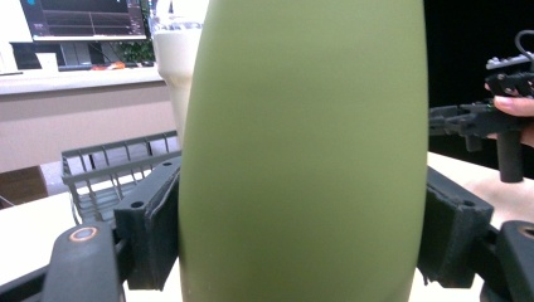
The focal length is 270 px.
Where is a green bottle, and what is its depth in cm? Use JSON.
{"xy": [302, 179], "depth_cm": 5.6}
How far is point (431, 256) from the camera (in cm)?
7.5
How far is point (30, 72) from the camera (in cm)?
135.8
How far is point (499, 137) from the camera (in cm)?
36.4
